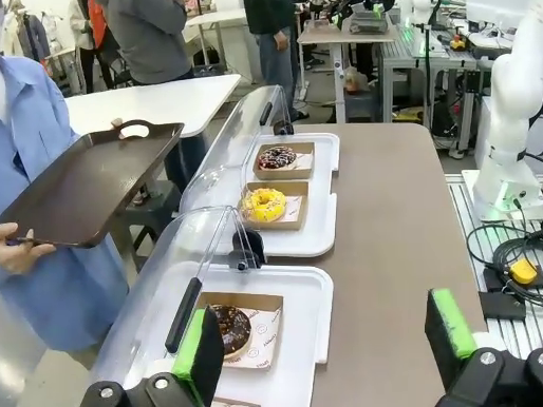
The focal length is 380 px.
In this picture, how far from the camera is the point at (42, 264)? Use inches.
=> 27.2
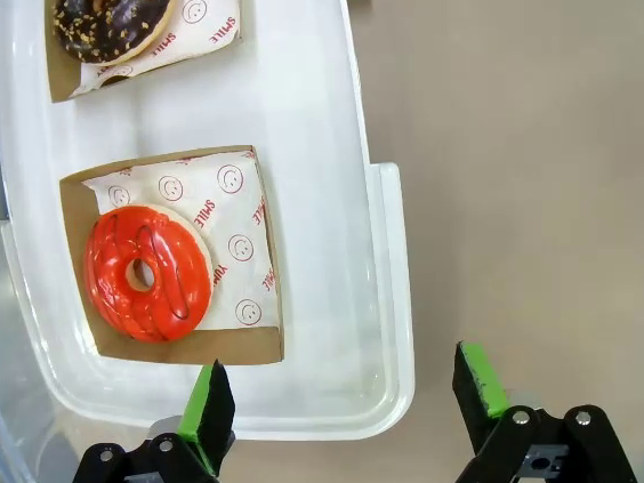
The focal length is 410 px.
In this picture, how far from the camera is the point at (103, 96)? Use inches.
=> 9.9
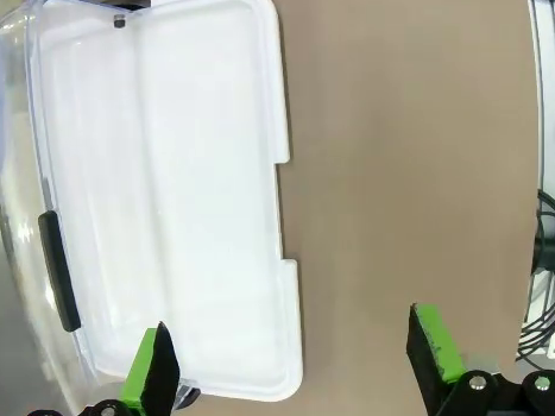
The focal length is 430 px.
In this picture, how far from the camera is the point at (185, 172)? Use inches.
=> 17.6
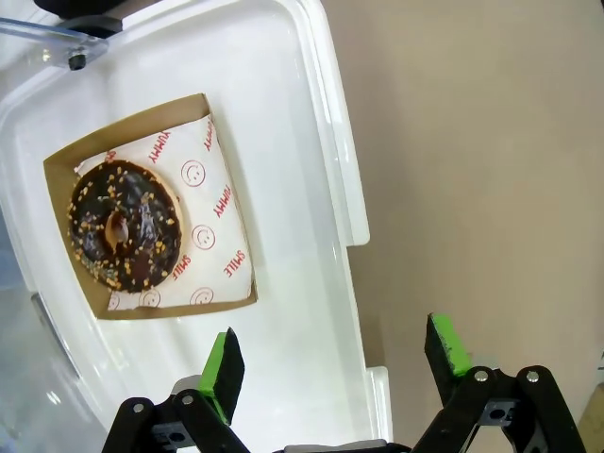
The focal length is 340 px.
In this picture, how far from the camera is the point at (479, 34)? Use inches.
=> 7.2
